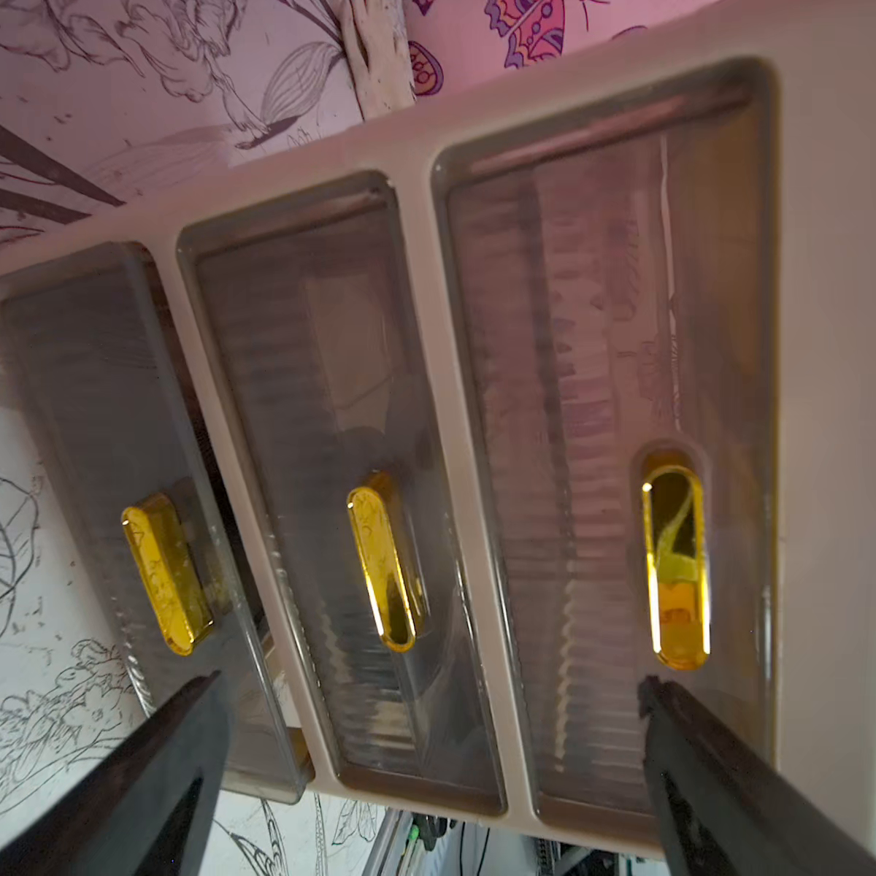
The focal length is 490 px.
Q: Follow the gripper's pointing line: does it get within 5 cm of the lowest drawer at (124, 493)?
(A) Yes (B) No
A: B
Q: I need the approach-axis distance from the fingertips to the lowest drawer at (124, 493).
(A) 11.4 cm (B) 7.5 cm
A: B
